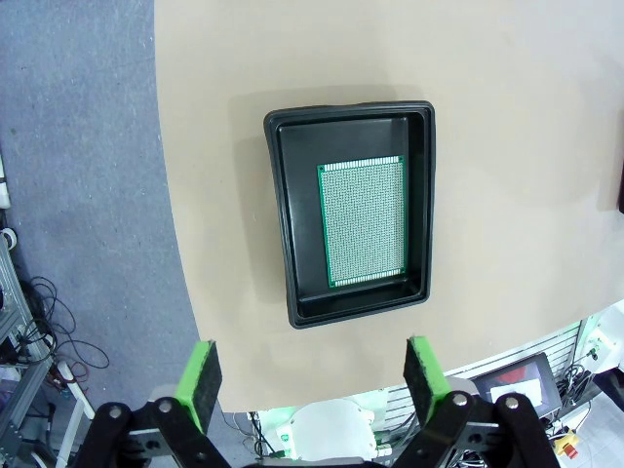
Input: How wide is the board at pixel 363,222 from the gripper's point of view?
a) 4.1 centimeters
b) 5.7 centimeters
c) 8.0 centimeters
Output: c)
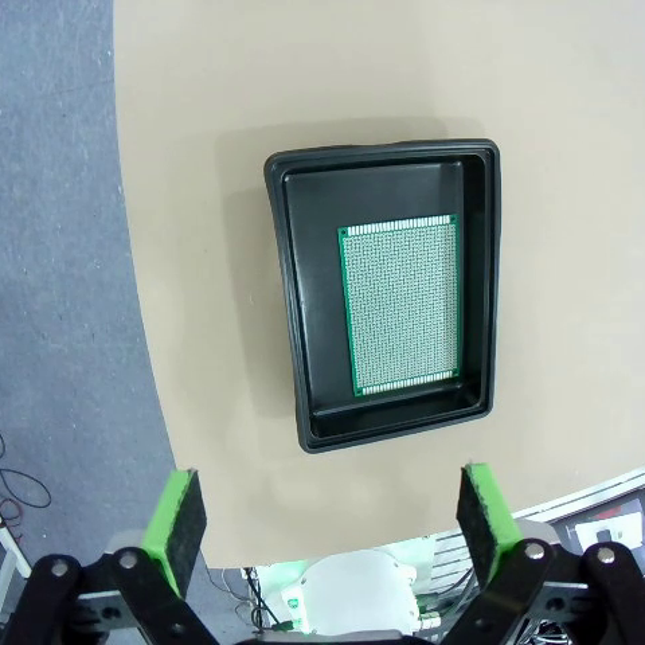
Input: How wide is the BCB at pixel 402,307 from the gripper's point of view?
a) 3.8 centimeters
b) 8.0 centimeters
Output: b)
